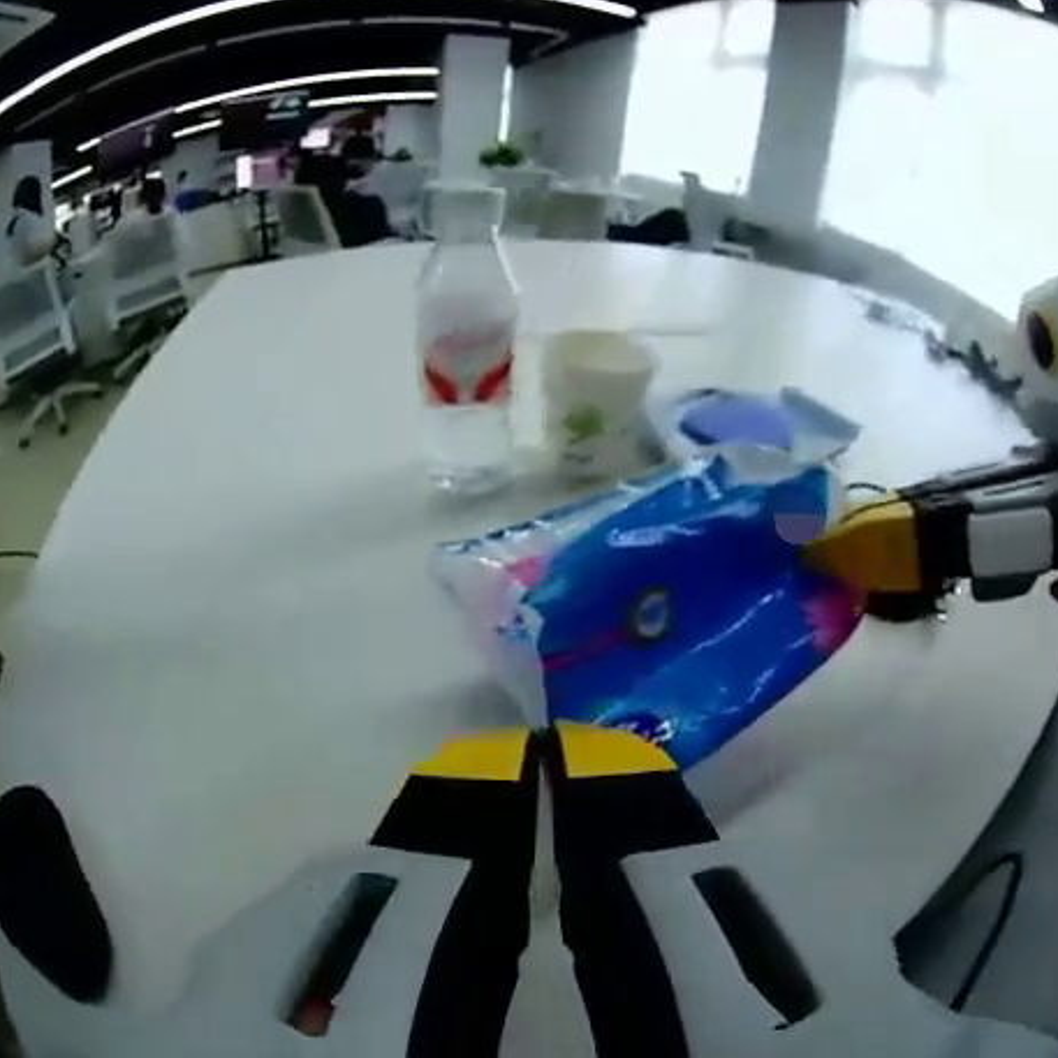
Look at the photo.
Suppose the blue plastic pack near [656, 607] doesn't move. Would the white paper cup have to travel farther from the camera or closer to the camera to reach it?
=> closer
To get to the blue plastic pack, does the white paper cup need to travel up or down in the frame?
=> down
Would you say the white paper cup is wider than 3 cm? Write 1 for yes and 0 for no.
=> 1
